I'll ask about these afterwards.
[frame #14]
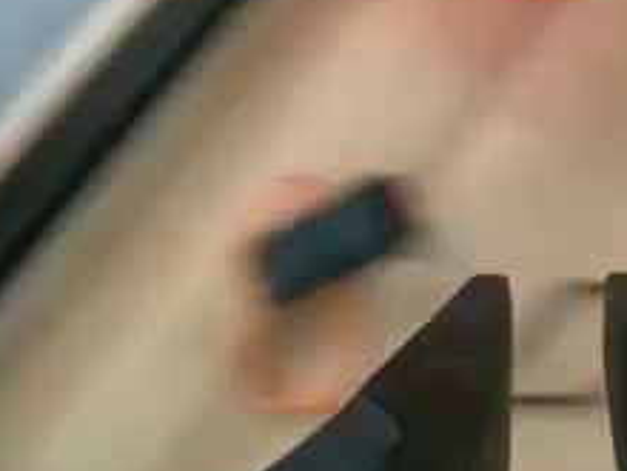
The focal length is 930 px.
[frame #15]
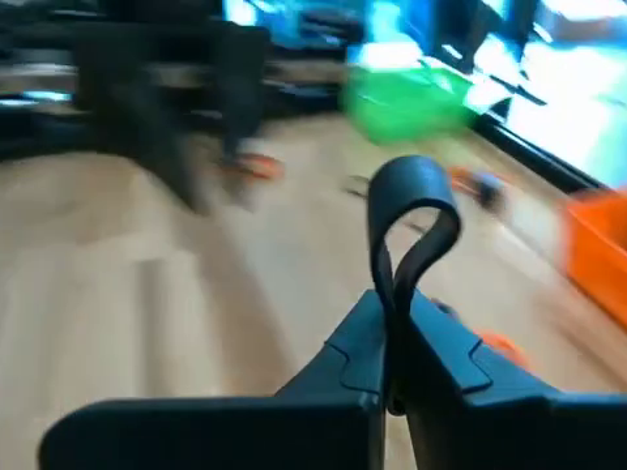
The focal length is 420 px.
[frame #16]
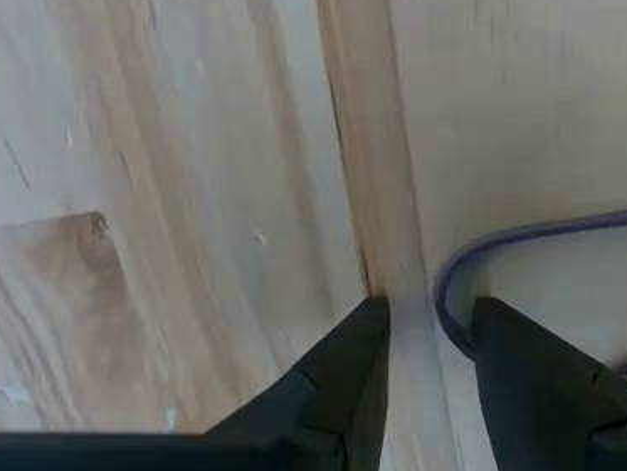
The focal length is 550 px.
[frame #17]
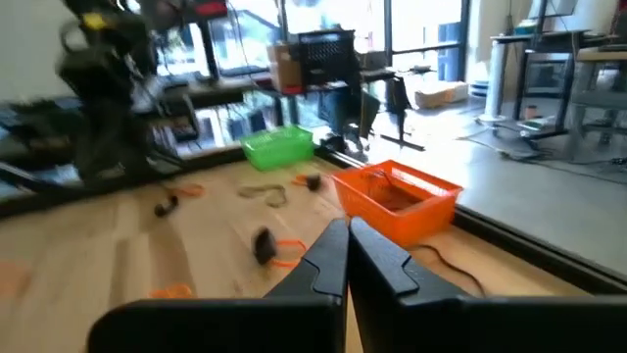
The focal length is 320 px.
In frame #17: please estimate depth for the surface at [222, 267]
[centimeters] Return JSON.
{"estimate_cm": 38.4}
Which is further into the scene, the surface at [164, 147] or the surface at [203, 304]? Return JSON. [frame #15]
{"estimate": "surface at [203, 304]"}
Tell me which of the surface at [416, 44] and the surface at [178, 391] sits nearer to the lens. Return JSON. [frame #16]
{"estimate": "surface at [416, 44]"}
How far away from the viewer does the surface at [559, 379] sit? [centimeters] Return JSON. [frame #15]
{"estimate_cm": 24.8}
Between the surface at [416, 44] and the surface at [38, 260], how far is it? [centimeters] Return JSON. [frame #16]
{"estimate_cm": 7.8}
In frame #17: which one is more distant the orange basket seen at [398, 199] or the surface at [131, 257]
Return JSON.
{"estimate": "orange basket seen at [398, 199]"}
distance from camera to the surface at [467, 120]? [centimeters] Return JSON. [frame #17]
{"estimate_cm": 402.5}
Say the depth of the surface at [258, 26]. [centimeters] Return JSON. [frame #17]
{"estimate_cm": 340.9}
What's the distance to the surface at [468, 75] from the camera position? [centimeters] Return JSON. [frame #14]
{"estimate_cm": 30.6}
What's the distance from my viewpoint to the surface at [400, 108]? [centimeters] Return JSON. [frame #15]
{"estimate_cm": 47.6}
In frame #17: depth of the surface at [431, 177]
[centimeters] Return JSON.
{"estimate_cm": 43.9}
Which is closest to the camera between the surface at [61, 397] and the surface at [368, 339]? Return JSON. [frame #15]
{"estimate": "surface at [368, 339]"}
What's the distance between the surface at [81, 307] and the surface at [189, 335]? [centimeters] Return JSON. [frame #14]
{"estimate_cm": 3.6}
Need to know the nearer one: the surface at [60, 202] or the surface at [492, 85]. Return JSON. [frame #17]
{"estimate": "surface at [60, 202]"}
